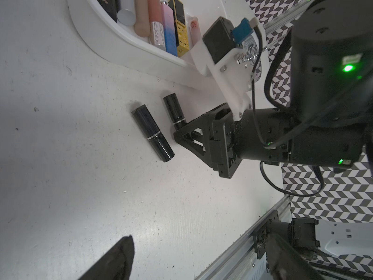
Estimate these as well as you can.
**Is the round black lipstick at (174, 110) at less than 10 cm from the camera? Yes or no?**
no

**ok so the surface at (97, 221) and the surface at (195, 255), which one is further away from the camera in this shot**
the surface at (195, 255)

**Find the real distance, not the image one, between the round black lipstick at (174, 110) and the surface at (168, 183). (in centimetres)**
roughly 10.8 cm

**State how much farther from the camera the surface at (168, 183) is than the surface at (213, 118). (in centimetres)**
roughly 6.6 cm

**Has the surface at (114, 51) got more than 10 cm of space between it and the camera? Yes or no?**
yes

**If I drew a straight line from the surface at (195, 255) to the surface at (203, 184), how long would it be? (in centimetres)**
roughly 11.4 cm

